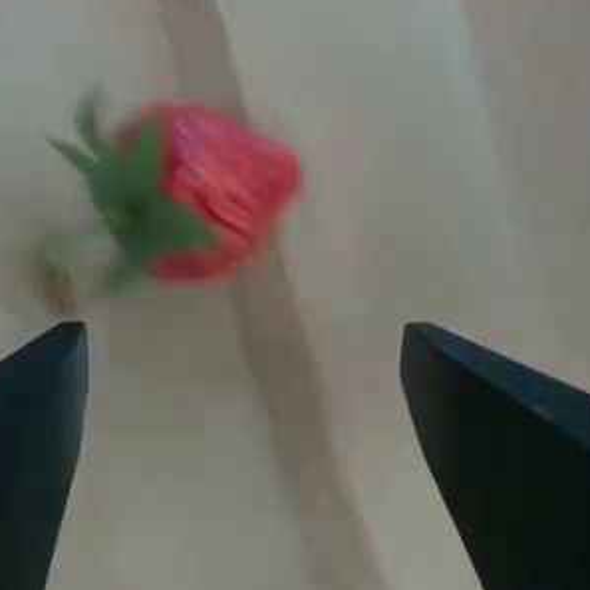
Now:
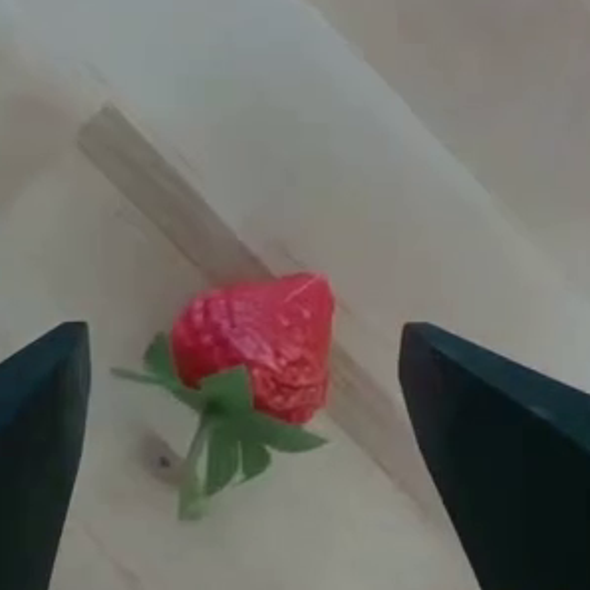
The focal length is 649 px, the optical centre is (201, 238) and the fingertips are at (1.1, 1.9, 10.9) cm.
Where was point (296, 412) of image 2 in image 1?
[217, 248]
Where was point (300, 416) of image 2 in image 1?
[221, 257]
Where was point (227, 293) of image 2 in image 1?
[194, 108]
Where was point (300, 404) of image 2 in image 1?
[223, 242]
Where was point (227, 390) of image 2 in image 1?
[146, 176]
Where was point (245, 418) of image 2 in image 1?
[156, 212]
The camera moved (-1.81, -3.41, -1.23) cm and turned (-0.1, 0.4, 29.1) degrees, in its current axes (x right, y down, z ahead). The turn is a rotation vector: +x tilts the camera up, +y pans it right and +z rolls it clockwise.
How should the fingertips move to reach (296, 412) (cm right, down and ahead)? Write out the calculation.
Match in image 1: (217, 248)
Lens distortion: small
With the camera's turn undone = (217, 248) rotated by (0.1, -0.4, -29.1) degrees = (215, 239)
Disparity in y = 239 - 412 = -173 px
Pixels from centre = 239 - 238 = 1 px
Depth = (focal length * move down - pixels from centre * move ahead) / disparity = (649 * (-3.41) - 1 * (-1.23)) / (-173) = (-2213.09 - (-1.23)) / (-173) = -2211.86 / (-173) = 12.8 cm
Right of the camera = (x - centre x) * depth / focal length = (296 - 201) * 12.8 / 649 = 1.9 cm
Down from the camera = (y - centre y) * depth / focal length = (412 - 238) * 12.8 / 649 = 3.4 cm
Offset = (right, down, depth) - fingertips = (1.9, 3.4, 12.8) - (1.1, 1.9, 10.9) = (0.8, 1.5, 1.9) cm
Between the fingers? no
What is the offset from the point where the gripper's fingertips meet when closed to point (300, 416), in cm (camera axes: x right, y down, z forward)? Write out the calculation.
Match in image 1: (221, 257)
Lens distortion: small
With the camera's turn undone = (221, 257) rotated by (0.1, -0.4, -29.1) degrees = (223, 245)
Disparity in y = 245 - 416 = -171 px
Pixels from centre = 245 - 238 = 7 px
Depth = (focal length * move down - pixels from centre * move ahead) / disparity = (649 * (-3.41) - 7 * (-1.23)) / (-171) = (-2213.09 - (-8.61)) / (-171) = -2204.48 / (-171) = 12.9 cm
Right of the camera = (x - centre x) * depth / focal length = (300 - 201) * 12.9 / 649 = 2.0 cm
Down from the camera = (y - centre y) * depth / focal length = (416 - 238) * 12.9 / 649 = 3.5 cm
Offset = (right, down, depth) - fingertips = (2.0, 3.5, 12.9) - (1.1, 1.9, 10.9) = (0.9, 1.6, 2.0) cm
Between the fingers? no
